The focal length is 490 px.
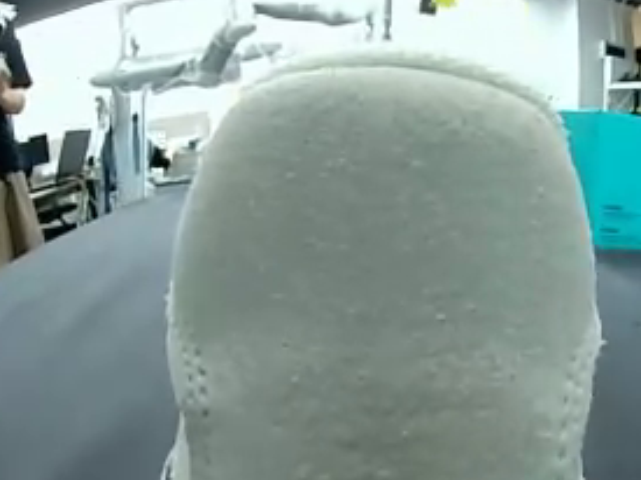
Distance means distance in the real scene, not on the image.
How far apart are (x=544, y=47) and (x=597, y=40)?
0.620m

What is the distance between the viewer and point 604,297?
299mm

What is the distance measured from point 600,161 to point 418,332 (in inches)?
16.60

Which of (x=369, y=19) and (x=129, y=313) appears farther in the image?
(x=369, y=19)

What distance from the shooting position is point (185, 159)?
4433 mm

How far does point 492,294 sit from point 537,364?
11mm

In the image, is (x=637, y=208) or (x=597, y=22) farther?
(x=597, y=22)

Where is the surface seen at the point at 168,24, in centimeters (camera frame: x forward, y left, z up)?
(195.1, 67.0, 97.5)

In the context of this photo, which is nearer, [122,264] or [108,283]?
[108,283]

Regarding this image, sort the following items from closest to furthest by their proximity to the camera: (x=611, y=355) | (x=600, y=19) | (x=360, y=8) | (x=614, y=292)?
(x=611, y=355) < (x=614, y=292) < (x=360, y=8) < (x=600, y=19)

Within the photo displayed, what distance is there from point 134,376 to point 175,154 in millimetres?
4453

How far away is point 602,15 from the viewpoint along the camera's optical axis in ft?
14.047

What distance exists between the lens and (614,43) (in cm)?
431.7

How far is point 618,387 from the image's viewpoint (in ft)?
0.616

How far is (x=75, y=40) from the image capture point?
4.589m

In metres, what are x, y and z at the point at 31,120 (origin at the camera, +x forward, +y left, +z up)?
(4.770, 3.248, 1.527)

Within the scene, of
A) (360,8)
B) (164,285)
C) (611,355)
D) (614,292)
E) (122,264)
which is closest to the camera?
(611,355)

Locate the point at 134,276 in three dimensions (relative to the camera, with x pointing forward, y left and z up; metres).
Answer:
(0.415, 0.166, -0.026)

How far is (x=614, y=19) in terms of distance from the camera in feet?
14.016

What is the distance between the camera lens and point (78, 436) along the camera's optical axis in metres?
0.180

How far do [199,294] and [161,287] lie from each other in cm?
32.9

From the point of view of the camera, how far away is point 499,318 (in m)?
0.058
